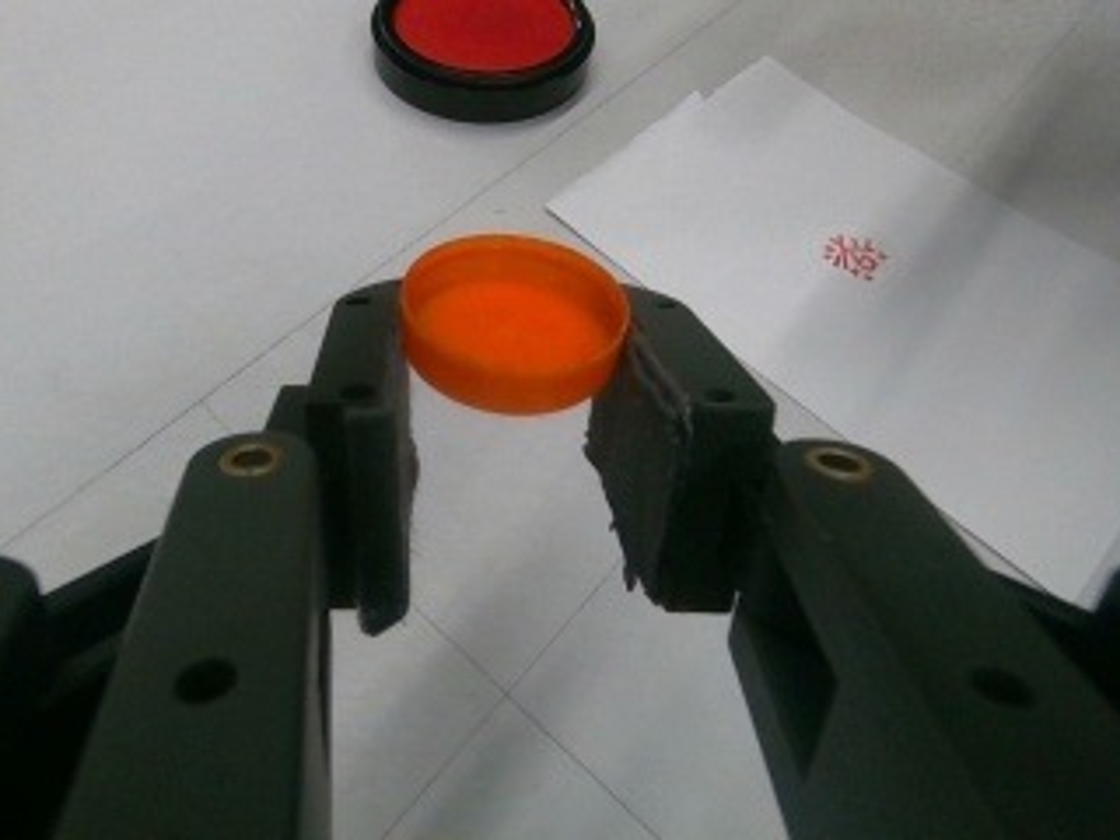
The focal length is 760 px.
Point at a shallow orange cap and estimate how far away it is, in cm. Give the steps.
Pixel: (516, 313)
Endpoints: (404, 323), (628, 323)
Span in pixels = 628 − 404 = 224 px
True span ≈ 2.6 cm
Distance = focal length × true span ÷ span in pixels = 760 × 2.6 ÷ 224 = 8.8 cm
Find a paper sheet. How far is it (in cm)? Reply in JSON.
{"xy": [974, 344], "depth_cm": 19.0}
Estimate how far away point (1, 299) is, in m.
0.184
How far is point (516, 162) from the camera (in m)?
0.218
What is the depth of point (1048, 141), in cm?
23.3
